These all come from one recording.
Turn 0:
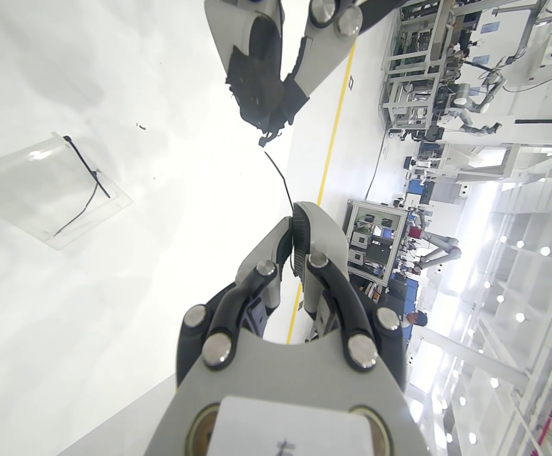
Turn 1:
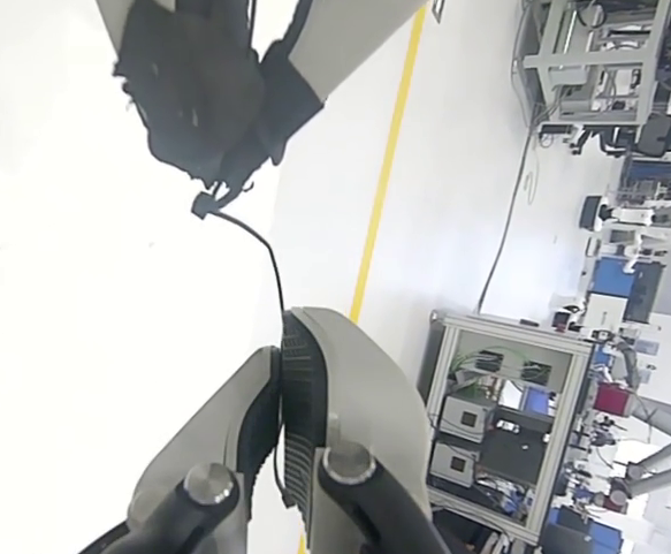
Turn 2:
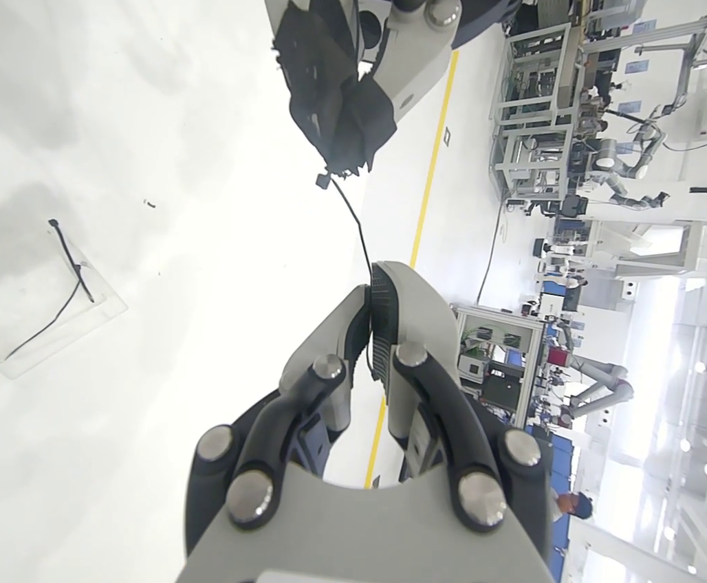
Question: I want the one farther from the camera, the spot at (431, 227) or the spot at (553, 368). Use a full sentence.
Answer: From the camera's viewpoint, the farther of the spot at (431, 227) and the spot at (553, 368) is the spot at (553, 368).

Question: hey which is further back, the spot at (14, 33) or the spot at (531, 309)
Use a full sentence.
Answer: From the camera's viewpoint, the farther of the spot at (14, 33) and the spot at (531, 309) is the spot at (531, 309).

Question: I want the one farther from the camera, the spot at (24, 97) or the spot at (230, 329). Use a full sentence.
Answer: Between the spot at (24, 97) and the spot at (230, 329), the one lying at greater depth is the spot at (230, 329).

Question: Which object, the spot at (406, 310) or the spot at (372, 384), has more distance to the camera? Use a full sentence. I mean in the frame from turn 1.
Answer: Of the spot at (406, 310) and the spot at (372, 384), the more remote from the camera is the spot at (406, 310).

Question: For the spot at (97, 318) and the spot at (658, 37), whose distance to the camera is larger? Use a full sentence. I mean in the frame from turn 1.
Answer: Of the spot at (97, 318) and the spot at (658, 37), the one with the larger depth is the spot at (658, 37).

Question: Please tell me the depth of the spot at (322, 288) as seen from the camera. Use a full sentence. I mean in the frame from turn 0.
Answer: The photo places the spot at (322, 288) at a depth of 0.3 feet.

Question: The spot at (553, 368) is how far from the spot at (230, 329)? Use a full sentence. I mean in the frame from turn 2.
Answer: The distance separating the spot at (230, 329) and the spot at (553, 368) is roughly 11.7 feet.

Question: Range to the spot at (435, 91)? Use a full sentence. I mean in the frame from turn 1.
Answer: The range from the camera to the spot at (435, 91) is 9.0 feet.

